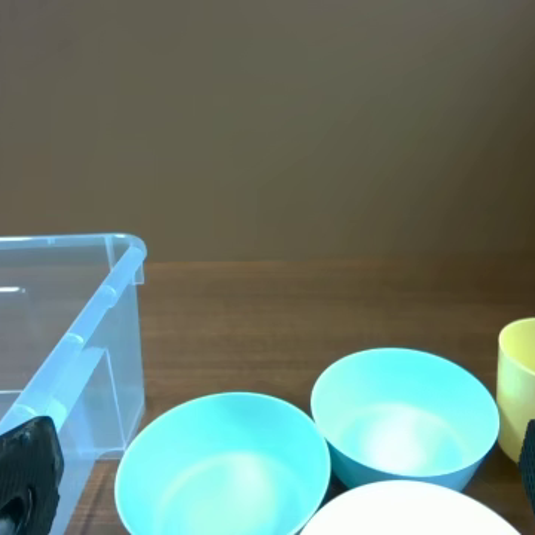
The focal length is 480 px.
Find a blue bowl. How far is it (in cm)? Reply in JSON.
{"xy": [223, 474], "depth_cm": 31.6}
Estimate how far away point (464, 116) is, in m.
0.576
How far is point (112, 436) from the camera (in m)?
0.333
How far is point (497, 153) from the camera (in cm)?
59.8
